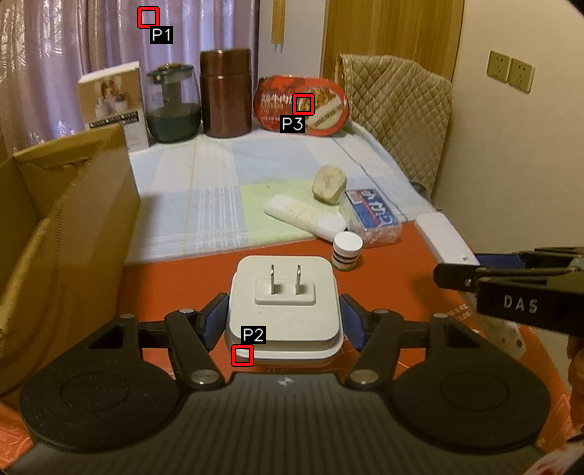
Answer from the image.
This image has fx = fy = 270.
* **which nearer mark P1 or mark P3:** Mark P3
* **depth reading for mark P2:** 4.3 in
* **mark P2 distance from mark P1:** 59.5 in
